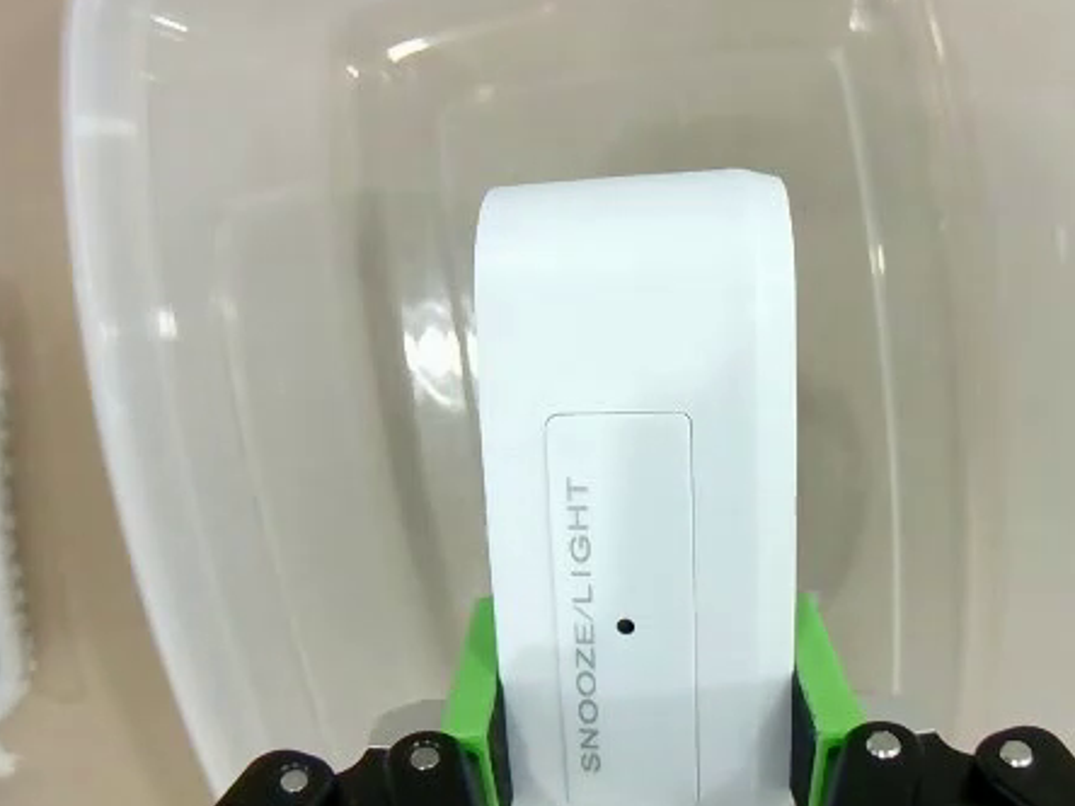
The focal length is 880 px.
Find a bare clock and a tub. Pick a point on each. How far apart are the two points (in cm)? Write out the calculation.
Bare clock: pixel (630, 407), depth ~ 11.6 cm
Tub: pixel (105, 163), depth ~ 13.4 cm
Difference in the image plane ~ 10.3 cm
Depth difference = 13.4 - 11.6 = 1.8 cm
Straight-line distance = sqrt(difference in the image plane**2 + depth difference**2) = sqrt(10.3**2 + 1.8**2) = 10.5 cm
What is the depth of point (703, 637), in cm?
12.1
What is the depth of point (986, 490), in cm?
24.5
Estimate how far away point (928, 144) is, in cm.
22.7
